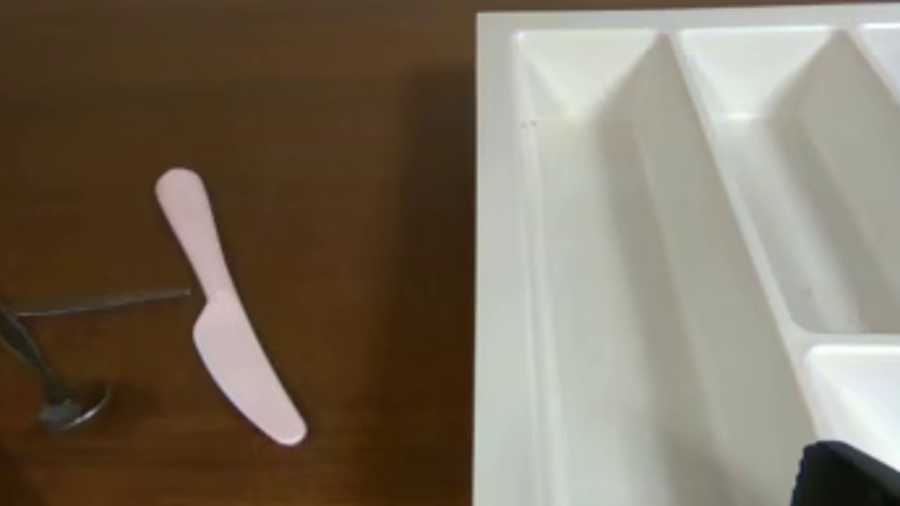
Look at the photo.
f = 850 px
> State whether the handle at (181, 194) appears to the left or right of the gripper in the photo.
left
> in the photo, does the pale plastic knife at (228, 348) have to go down or up to get to the handle at (181, 194)?
up
> As seen from the wrist camera, should the pale plastic knife at (228, 348) be pushed left or right so that it lines up with the gripper?
right
